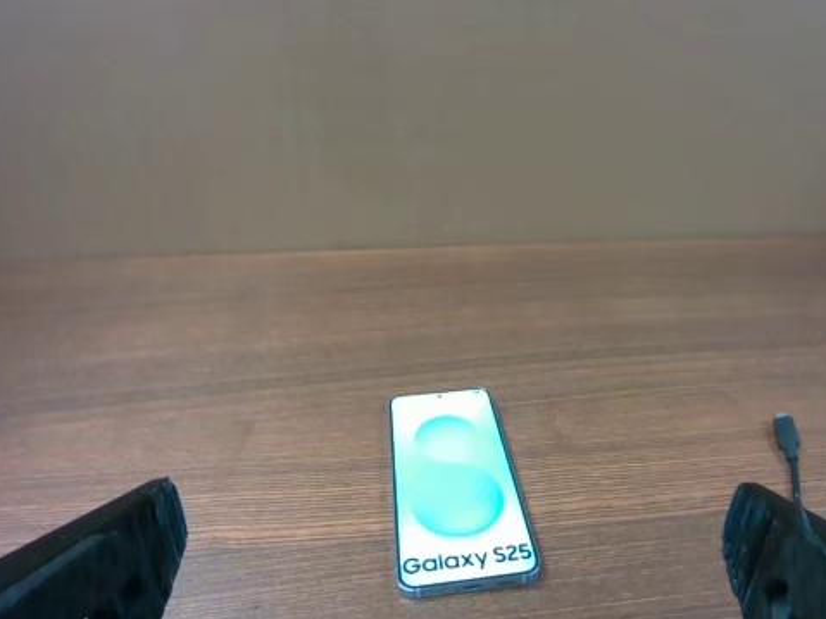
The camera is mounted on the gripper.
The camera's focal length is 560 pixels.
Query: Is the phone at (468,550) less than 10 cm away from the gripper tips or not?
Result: Nope.
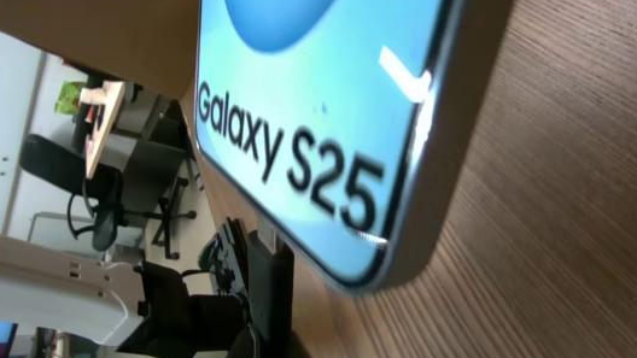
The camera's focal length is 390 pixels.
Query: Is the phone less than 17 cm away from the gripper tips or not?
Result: Yep.
